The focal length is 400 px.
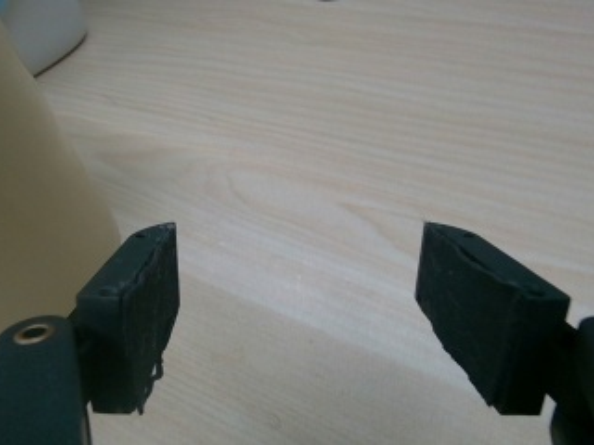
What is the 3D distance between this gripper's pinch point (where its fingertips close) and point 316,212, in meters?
0.100

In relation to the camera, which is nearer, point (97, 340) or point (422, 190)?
point (97, 340)

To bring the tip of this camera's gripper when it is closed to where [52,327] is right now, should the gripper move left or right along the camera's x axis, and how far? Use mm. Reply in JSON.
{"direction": "left", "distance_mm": 39}

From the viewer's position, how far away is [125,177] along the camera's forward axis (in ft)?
0.776

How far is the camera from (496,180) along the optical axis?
21.9cm

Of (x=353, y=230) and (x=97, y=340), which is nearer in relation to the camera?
(x=97, y=340)

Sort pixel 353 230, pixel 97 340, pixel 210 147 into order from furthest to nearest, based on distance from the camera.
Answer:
pixel 210 147
pixel 353 230
pixel 97 340

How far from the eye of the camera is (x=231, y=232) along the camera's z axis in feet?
0.674

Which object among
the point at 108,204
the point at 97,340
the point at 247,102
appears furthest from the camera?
the point at 247,102

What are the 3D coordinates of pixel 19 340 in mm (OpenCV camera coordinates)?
(-43, 18, 59)

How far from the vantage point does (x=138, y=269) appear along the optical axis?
0.074 m

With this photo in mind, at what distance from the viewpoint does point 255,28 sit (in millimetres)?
350

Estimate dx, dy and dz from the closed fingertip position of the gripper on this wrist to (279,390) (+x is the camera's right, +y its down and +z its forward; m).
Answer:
(-0.006, 0.058, 0.042)

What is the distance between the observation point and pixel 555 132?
240 millimetres

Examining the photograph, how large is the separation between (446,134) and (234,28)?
0.707ft

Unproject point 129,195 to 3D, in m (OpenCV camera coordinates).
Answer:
(-0.097, -0.016, 0.226)

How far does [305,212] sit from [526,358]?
146 millimetres

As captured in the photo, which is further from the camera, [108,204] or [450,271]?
[108,204]

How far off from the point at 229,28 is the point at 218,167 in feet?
0.598

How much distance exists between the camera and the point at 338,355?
163 mm

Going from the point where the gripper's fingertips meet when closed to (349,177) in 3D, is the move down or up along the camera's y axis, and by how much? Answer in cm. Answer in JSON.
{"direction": "up", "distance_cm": 3.2}

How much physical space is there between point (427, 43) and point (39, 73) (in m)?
0.318

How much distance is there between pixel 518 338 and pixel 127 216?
0.197m

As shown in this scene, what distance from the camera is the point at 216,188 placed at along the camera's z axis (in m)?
0.226

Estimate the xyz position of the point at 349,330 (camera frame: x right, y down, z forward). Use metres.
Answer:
(0.022, 0.045, 0.169)

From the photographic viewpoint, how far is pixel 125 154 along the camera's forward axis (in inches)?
9.85

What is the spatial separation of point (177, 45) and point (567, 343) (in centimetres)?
35.3
